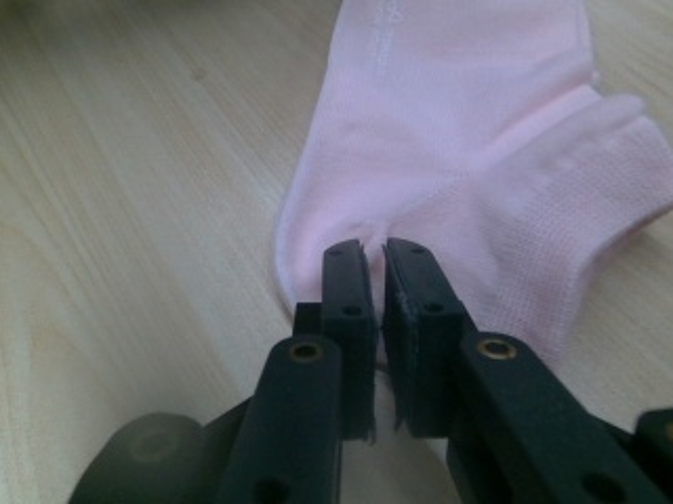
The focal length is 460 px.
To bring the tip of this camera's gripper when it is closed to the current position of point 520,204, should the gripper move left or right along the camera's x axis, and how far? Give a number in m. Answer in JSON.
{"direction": "right", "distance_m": 0.035}

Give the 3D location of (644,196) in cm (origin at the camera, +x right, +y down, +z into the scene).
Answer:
(6.8, -1.2, 10.1)

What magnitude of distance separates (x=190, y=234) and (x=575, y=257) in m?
0.100

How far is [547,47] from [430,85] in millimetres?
42

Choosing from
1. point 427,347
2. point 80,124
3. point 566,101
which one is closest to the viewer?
point 427,347

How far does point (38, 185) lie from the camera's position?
146 mm

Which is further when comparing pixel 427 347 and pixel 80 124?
pixel 80 124

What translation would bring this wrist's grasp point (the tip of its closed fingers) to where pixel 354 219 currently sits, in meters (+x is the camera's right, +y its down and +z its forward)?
(-0.003, -0.015, 0.007)

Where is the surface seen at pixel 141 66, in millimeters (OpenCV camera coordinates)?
(-73, -70, 169)

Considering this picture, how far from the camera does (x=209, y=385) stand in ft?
0.365

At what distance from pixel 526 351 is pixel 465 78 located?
0.112 meters

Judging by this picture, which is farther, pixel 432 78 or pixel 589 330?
pixel 432 78

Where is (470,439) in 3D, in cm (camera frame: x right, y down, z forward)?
(2.0, 2.8, 6.8)

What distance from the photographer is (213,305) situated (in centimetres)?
12.1

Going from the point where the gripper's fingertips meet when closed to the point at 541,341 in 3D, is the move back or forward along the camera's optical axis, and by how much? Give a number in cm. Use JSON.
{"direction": "back", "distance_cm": 1.8}

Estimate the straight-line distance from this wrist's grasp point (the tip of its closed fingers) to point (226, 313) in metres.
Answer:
0.039

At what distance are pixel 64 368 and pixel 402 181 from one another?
10.2cm

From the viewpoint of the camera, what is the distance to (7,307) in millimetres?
127

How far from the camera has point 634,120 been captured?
0.351ft

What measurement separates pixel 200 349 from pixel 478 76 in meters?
0.121

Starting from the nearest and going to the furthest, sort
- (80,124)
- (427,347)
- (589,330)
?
(427,347)
(589,330)
(80,124)

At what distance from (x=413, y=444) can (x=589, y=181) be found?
72 mm

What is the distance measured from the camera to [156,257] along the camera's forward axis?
130mm

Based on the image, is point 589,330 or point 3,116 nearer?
point 589,330

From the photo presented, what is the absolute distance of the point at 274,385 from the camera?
2.41 inches

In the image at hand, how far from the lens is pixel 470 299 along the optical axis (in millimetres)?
101

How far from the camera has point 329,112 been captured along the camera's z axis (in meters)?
0.146
